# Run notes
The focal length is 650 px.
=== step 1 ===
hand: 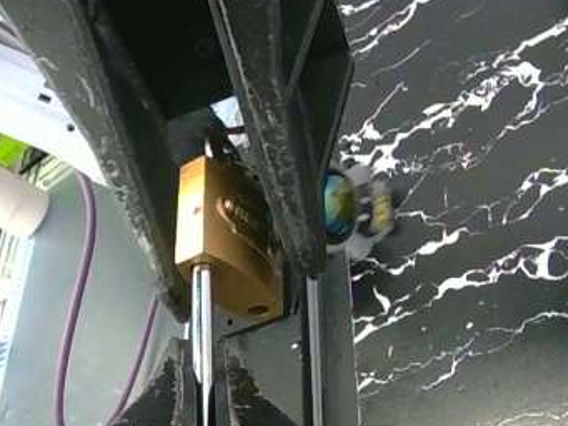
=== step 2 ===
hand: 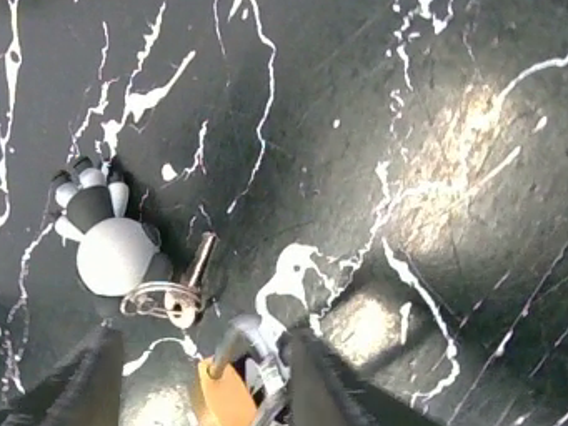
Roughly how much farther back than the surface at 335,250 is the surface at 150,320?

44 mm.

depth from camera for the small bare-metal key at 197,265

206 mm.

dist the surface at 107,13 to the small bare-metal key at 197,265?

93 mm.

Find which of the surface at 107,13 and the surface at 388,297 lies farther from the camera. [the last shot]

The surface at 107,13.

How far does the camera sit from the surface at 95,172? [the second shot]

223 mm.

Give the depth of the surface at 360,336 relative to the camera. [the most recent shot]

176 mm.

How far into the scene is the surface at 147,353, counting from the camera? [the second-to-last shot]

591 mm.

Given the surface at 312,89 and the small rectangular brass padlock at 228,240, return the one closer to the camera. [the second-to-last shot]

The small rectangular brass padlock at 228,240.

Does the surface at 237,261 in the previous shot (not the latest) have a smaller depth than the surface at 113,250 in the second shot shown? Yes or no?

Yes.

